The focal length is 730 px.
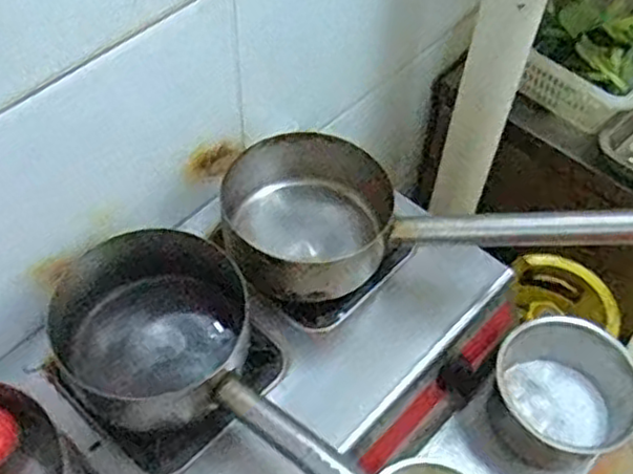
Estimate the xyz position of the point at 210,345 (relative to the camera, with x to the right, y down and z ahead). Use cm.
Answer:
(-10.9, 11.1, 73.9)

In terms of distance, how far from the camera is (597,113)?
1.052 meters

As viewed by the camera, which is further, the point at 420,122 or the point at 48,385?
the point at 420,122

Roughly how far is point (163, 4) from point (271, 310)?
0.316 metres

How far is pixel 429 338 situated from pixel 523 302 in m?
0.424

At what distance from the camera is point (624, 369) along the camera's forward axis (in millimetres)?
796

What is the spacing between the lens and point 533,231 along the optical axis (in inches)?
27.55

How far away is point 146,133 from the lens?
29.59 inches

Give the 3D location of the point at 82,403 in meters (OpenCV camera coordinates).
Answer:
(-0.223, 0.159, 0.686)

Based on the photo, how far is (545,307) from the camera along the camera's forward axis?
1086 millimetres

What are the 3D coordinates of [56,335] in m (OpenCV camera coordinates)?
(-0.246, 0.093, 0.679)

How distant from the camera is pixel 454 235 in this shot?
72.5 centimetres

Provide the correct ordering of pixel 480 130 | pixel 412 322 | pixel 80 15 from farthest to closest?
pixel 480 130, pixel 412 322, pixel 80 15

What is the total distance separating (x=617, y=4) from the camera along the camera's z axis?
123.4 centimetres

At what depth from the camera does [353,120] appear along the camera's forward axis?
1.106 metres

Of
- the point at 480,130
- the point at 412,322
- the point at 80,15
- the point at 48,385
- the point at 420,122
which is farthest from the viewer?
the point at 420,122

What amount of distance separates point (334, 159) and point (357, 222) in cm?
7.5

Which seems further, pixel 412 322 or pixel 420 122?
pixel 420 122

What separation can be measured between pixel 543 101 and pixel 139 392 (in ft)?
2.454

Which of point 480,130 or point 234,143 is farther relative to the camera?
point 480,130

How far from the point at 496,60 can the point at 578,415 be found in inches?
17.43

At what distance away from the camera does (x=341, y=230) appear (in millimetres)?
823

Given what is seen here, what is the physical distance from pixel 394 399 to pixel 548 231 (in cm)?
23.7
